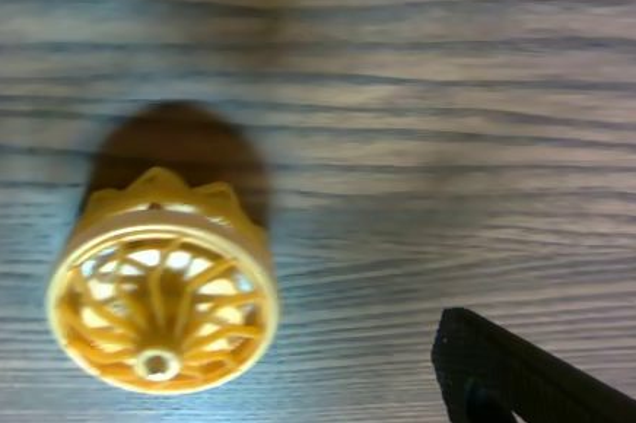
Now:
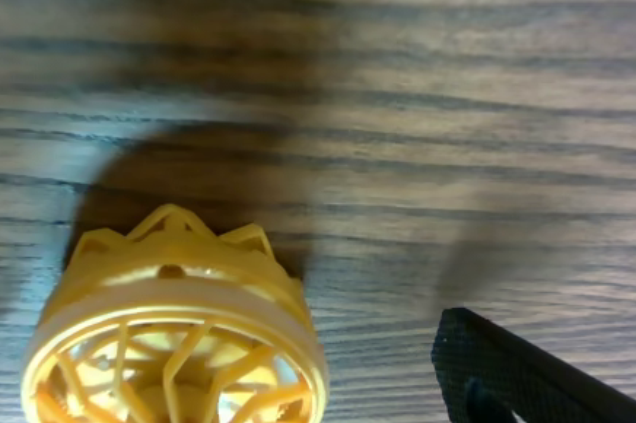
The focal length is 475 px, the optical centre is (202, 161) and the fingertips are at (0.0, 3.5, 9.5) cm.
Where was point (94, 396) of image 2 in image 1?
[103, 306]
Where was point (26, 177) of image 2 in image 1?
[49, 148]
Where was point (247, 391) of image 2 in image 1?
[212, 301]
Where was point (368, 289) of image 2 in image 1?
[320, 236]
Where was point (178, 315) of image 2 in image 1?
[158, 233]
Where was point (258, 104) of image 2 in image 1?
[217, 86]
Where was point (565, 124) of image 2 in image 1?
[451, 93]
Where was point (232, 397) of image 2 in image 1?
[202, 306]
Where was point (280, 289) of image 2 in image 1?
[242, 226]
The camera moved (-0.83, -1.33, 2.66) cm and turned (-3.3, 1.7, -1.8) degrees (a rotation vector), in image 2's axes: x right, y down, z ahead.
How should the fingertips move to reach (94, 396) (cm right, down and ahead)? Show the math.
In image 1: (103, 306)
Lens distortion: small
Without the rotation = (103, 306) rotated by (3.3, -1.7, 1.8) degrees = (86, 274)
Shift in y = 274 − 396 = -122 px
Pixels from centre = 274 − 161 = 113 px
Depth = (focal length × move down − pixels from centre × move ahead) ÷ shift = (475 × (-1.33) − 113 × 2.66) ÷ (-122) = (-631.75 − 300.58) ÷ (-122) = -932.33 ÷ (-122) = 7.6 cm
Right of the camera = (x − centre x) × depth ÷ focal length = (94 − 202) × 7.6 ÷ 475 = -1.7 cm
Down from the camera = (y − centre y) × depth ÷ focal length = (396 − 161) × 7.6 ÷ 475 = 3.8 cm
From the fingertips = (right, down, depth) − fingertips = (-1.7, 3.8, 7.6) − (0.0, 3.5, 9.5) = (-1.7, 0.3, -1.9) cm
Would closing now pinch that exact spot? yes
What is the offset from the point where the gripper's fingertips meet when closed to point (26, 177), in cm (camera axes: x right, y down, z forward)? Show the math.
In image 1: (49, 148)
Lens distortion: small
Without the rotation = (49, 148) rotated by (3.3, -1.7, 1.8) degrees = (34, 115)
Shift in y = 115 − 177 = -62 px
Pixels from centre = 115 − 161 = -46 px
Depth = (focal length × move down − pixels from centre × move ahead) ÷ shift = (475 × (-1.33) − (-46) × 2.66) ÷ (-62) = (-631.75 − (-122.36)) ÷ (-62) = -509.39 ÷ (-62) = 8.2 cm
Right of the camera = (x − centre x) × depth ÷ focal length = (26 − 202) × 8.2 ÷ 475 = -3.0 cm
Down from the camera = (y − centre y) × depth ÷ focal length = (177 − 161) × 8.2 ÷ 475 = 0.3 cm
From the fingertips = (right, down, depth) − fingertips = (-3.0, 0.3, 8.2) − (0.0, 3.5, 9.5) = (-3.0, -3.2, -1.3) cm
Would closing now pinch that exact spot? no
